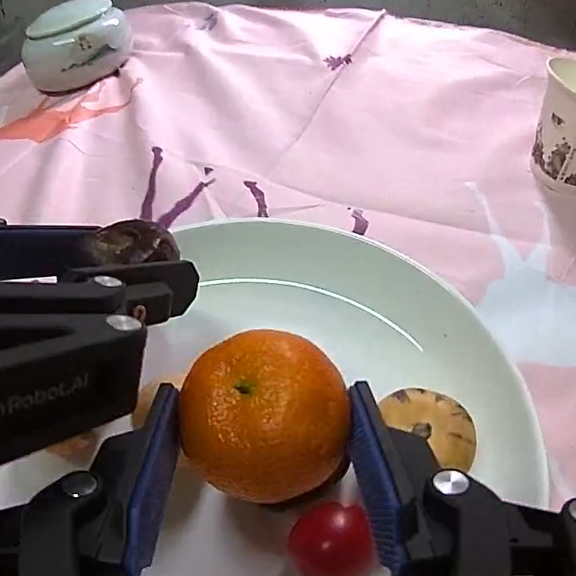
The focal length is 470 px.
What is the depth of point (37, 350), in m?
0.064
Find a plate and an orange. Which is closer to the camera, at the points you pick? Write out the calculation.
Plate: pixel (494, 359), depth ~ 18.0 cm
Orange: pixel (264, 413), depth ~ 10.1 cm
Depths: 10.1 < 18.0
Closer: orange
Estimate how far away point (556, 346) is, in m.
0.206
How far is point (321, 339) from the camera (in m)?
0.222
